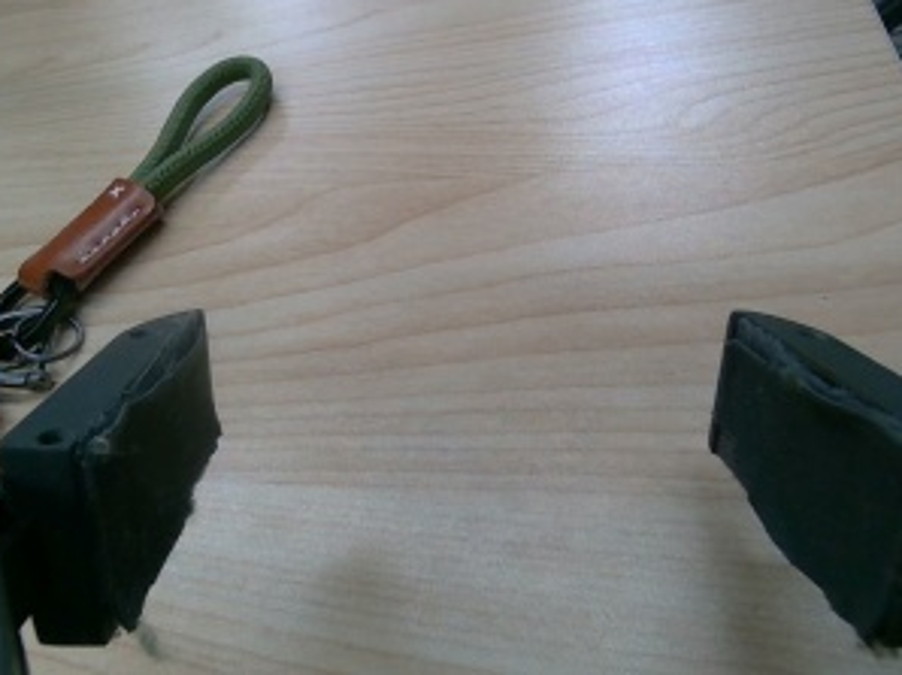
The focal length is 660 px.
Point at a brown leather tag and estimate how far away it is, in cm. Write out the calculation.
Position in the image: (125, 210)
Edge pixels: (35, 291), (146, 192)
Apparent size = sqrt((146 - 35)^2 + (291 - 192)^2) = 149 px
Physical size ≈ 3.8 cm
Distance from the camera = focal length * physical size / apparent size = 660 * 3.8 / 149 = 16.8 cm
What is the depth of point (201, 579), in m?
0.121
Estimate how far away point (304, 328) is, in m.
0.153
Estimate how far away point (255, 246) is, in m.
0.174
